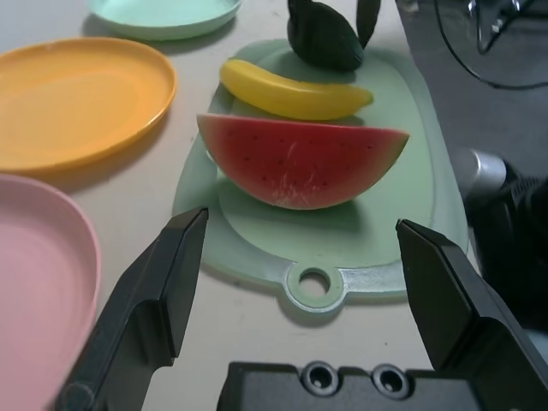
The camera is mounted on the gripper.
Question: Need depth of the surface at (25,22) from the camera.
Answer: 424 millimeters.

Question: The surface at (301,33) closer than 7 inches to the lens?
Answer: No.

